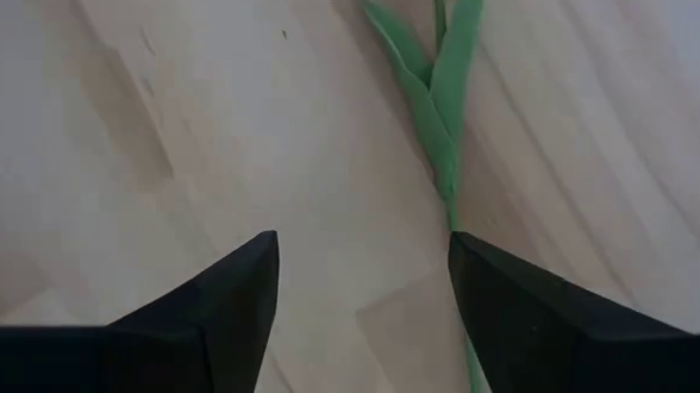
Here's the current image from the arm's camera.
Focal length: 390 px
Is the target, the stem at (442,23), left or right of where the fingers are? right
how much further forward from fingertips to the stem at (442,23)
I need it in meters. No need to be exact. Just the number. 0.10
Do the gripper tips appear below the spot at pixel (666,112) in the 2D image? yes
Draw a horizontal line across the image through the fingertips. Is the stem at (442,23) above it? yes
